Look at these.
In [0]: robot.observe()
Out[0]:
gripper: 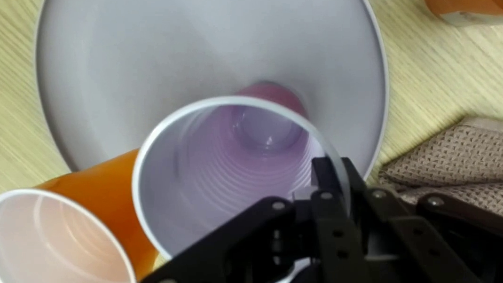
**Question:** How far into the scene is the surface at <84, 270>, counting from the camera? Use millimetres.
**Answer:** 217 mm

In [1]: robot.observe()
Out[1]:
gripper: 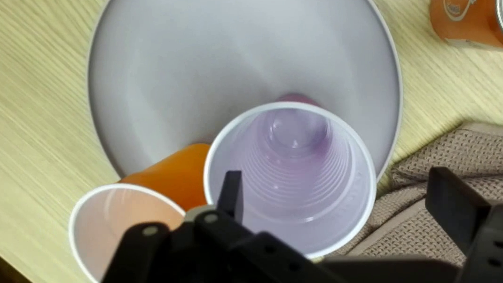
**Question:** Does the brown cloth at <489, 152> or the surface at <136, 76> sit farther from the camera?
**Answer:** the surface at <136, 76>

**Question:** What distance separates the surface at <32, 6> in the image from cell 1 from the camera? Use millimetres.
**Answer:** 309 mm

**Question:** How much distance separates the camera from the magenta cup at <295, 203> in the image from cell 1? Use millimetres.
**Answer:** 234 mm

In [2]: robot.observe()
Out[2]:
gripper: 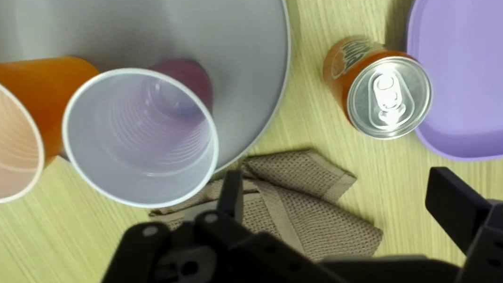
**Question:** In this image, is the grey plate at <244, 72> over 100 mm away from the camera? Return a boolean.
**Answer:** true

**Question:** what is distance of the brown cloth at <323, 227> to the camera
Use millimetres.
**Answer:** 346 mm

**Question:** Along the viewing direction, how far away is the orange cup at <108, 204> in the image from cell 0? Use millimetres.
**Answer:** 177 mm

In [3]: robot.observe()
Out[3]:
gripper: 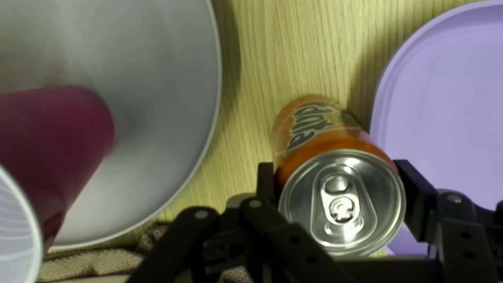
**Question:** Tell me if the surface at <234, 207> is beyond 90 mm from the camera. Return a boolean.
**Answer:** true

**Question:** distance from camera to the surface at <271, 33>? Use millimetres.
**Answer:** 219 mm

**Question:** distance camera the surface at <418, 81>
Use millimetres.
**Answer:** 222 mm

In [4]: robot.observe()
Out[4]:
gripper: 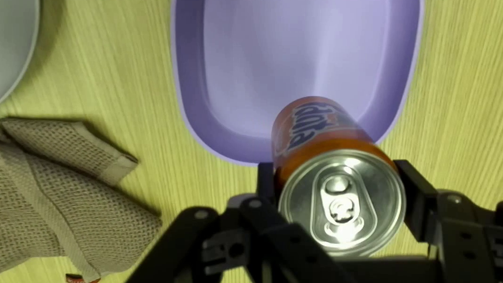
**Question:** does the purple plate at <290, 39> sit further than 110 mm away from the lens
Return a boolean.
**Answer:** true

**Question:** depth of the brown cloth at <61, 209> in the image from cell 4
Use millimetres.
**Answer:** 324 mm

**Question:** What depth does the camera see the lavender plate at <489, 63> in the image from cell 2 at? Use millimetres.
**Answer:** 296 mm

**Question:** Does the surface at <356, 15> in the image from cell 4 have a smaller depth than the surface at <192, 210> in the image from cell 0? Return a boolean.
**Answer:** false

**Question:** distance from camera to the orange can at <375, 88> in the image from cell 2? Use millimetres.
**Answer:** 209 mm

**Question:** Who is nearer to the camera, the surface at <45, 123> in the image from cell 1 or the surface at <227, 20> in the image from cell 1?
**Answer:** the surface at <227, 20> in the image from cell 1

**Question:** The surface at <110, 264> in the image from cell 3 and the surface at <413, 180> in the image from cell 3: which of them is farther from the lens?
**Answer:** the surface at <110, 264> in the image from cell 3

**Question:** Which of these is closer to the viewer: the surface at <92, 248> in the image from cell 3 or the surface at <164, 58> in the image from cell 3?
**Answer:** the surface at <164, 58> in the image from cell 3

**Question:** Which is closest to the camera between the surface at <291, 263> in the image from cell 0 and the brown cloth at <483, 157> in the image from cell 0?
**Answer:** the surface at <291, 263> in the image from cell 0

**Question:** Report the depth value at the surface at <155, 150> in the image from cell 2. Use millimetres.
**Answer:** 259 mm

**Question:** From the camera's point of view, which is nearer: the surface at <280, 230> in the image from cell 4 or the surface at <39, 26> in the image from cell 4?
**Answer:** the surface at <280, 230> in the image from cell 4

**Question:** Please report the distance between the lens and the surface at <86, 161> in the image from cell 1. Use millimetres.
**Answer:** 346 mm

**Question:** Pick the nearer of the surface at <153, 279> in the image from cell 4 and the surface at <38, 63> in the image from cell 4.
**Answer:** the surface at <153, 279> in the image from cell 4

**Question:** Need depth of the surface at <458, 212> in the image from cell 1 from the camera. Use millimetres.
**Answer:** 129 mm

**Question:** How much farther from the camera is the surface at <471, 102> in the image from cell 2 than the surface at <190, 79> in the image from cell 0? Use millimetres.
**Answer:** 51 mm

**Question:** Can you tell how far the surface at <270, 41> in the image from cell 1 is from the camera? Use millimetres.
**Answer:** 275 mm

